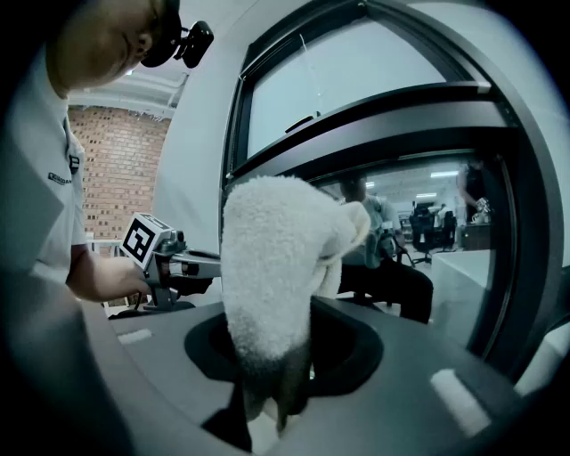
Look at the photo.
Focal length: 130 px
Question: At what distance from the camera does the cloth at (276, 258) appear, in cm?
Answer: 7.2 cm.

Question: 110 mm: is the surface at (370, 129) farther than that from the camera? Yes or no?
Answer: Yes.

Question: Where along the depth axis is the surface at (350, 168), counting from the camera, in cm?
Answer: 31.7 cm.

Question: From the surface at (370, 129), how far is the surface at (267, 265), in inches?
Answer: 12.5 in.

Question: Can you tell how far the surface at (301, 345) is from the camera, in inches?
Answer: 3.1 in.

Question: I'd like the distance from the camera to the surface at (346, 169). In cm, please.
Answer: 32.3 cm.

